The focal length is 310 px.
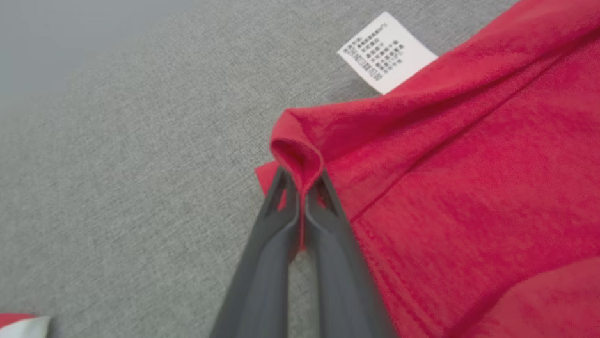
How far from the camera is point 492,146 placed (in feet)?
0.37

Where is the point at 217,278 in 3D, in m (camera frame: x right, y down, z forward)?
(-0.031, 0.042, 0.122)

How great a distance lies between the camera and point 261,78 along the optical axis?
0.17 meters

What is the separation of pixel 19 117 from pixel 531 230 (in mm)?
329

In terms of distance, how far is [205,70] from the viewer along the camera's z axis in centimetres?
19.1

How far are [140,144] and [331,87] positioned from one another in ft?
0.35

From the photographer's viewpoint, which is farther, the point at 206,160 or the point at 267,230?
the point at 206,160

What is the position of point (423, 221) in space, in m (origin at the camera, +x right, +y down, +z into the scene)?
(0.042, 0.018, 0.106)

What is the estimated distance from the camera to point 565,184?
0.340 feet

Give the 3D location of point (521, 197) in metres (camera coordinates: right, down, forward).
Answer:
(0.075, 0.010, 0.104)

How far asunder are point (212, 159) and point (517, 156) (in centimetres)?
12.8

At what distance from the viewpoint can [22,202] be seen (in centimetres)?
17.5

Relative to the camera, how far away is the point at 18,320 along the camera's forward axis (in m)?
0.13

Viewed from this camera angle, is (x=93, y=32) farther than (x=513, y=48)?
Yes

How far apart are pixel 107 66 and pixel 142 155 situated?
126 mm

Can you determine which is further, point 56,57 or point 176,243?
point 56,57

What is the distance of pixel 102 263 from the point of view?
0.14 m

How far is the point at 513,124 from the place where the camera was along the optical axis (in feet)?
0.38

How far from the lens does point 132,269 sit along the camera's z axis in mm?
134

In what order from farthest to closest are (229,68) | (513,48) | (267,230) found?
(229,68) → (513,48) → (267,230)

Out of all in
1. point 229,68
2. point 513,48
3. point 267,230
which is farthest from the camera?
point 229,68

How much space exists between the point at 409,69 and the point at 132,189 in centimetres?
13.9
